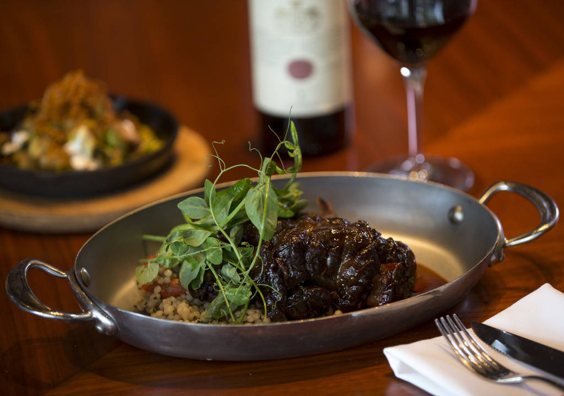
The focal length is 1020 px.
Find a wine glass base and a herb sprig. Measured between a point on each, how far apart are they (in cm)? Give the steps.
Wine glass base: pixel (427, 169), depth ≈ 79.9 cm
Herb sprig: pixel (228, 228), depth ≈ 57.0 cm
Difference across the image ≈ 14.9 cm
Depth difference = 79.9 - 57.0 = 22.9 cm
Straight-line distance = √(difference across the image² + depth difference²) = √(14.9² + 22.9²) = 27.3 cm
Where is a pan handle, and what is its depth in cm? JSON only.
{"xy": [46, 311], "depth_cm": 53.3}
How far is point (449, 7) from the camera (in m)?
0.710
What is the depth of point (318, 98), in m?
0.818
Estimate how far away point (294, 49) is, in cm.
80.0
